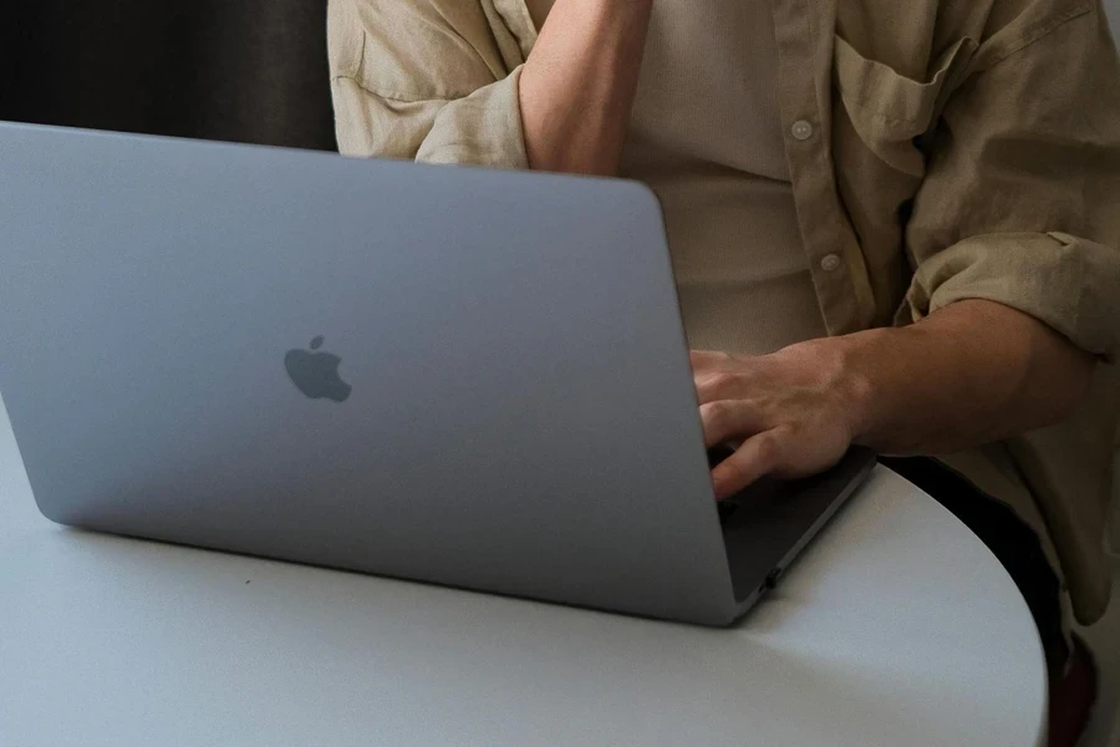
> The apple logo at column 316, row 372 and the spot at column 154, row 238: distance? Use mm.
109 mm
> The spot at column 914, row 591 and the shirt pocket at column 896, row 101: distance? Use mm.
498 mm
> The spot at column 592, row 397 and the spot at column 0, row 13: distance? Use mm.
1136 mm
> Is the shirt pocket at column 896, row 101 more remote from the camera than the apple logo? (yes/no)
yes
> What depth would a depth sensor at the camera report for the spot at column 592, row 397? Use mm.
1014 mm
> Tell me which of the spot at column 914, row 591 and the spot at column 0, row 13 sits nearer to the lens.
the spot at column 914, row 591
